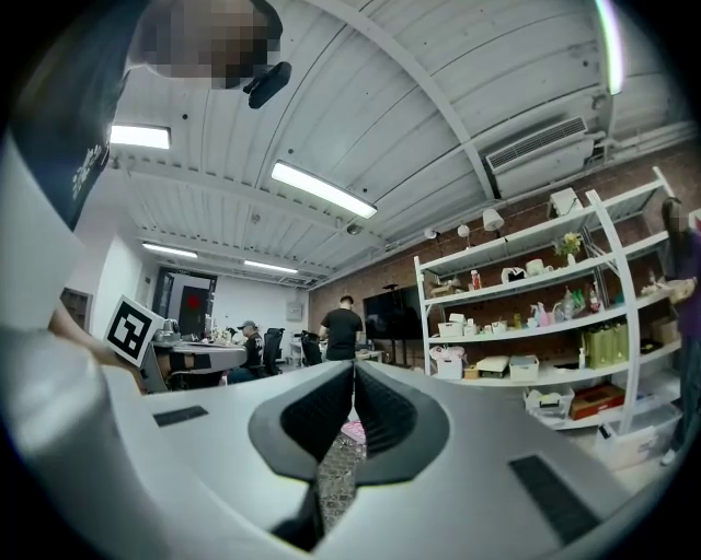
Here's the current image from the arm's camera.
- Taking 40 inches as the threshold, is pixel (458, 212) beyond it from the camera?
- yes
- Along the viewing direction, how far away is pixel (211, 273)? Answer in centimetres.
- 405.7 centimetres
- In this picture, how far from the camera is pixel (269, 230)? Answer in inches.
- 107.4 inches
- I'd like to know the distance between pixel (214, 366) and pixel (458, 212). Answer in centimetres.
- 304.4 centimetres
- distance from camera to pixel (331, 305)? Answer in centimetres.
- 440.1 centimetres
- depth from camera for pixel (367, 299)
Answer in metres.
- 2.773 metres
